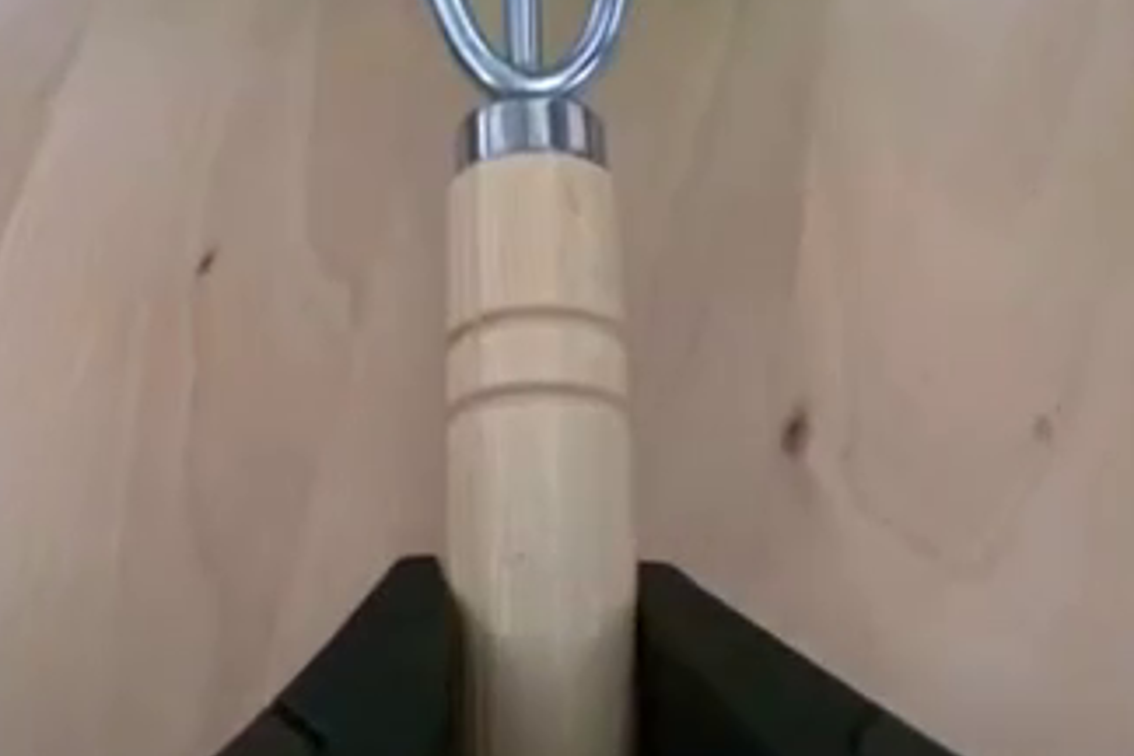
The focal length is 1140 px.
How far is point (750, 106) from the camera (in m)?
0.13
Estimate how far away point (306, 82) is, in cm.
14.2
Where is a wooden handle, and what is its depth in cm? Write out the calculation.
Position in the image: (540, 561)
Opposite edges: (464, 605), (632, 601)
Apparent span = sqrt((632 - 464)**2 + (605 - 601)**2) = 168 px
Actual span ~ 1.4 cm
Depth = focal length * actual span / apparent span = 1140 * 1.4 / 168 = 9.5 cm
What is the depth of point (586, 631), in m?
0.09
